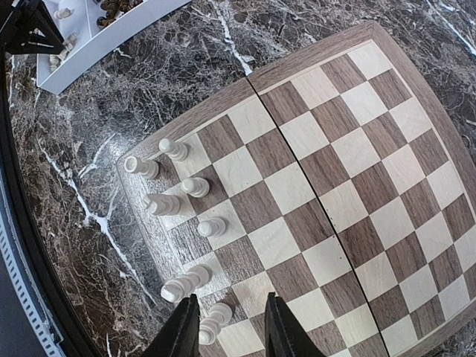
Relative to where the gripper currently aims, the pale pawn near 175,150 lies 1.7 inches left and 1.0 inches up.
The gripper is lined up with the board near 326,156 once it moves 2.8 inches right and 1.0 inches up.
